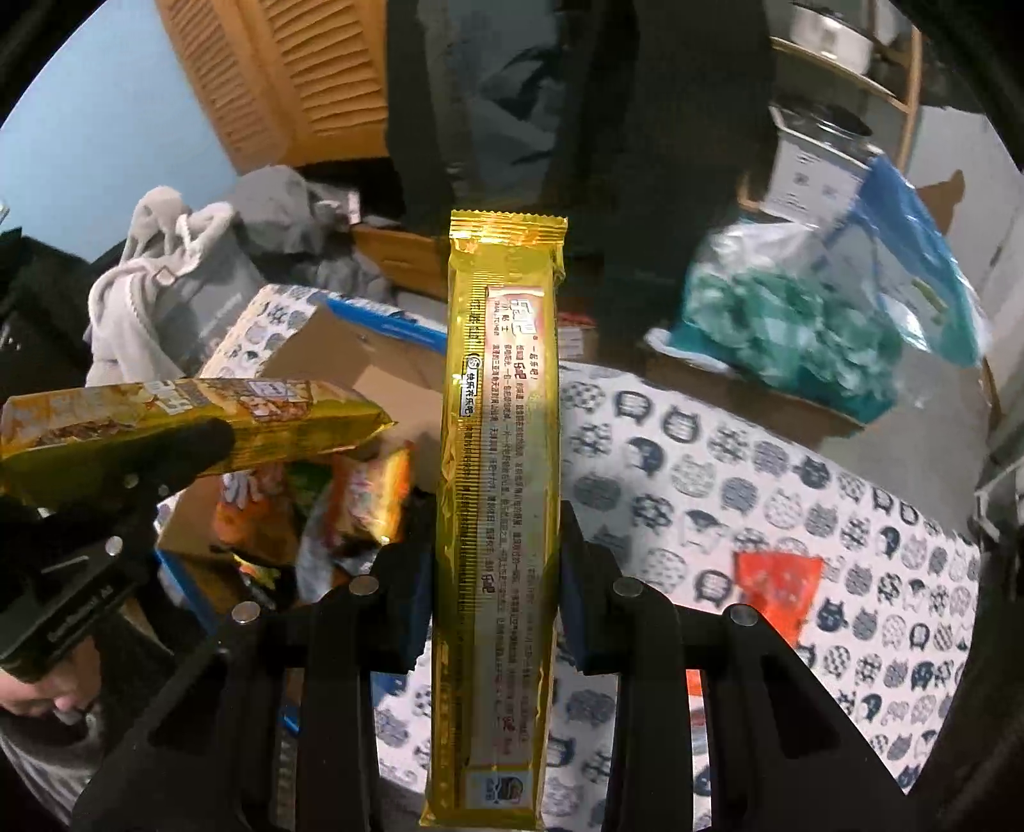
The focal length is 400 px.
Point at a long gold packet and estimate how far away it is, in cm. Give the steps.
Position in the image: (500, 487)
Edges: (437, 517), (558, 522)
Span in pixels = √((558 - 437)² + (522 - 517)²) = 121 px
Physical span ≈ 3.0 cm
Distance = focal length · physical span / span in pixels = 400 · 3.0 / 121 = 9.9 cm
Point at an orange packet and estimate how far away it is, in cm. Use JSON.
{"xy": [778, 586], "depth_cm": 23.9}
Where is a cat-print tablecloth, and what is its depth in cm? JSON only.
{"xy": [736, 461], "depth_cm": 32.1}
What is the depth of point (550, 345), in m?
0.108
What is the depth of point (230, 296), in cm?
53.7
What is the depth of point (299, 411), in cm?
17.1
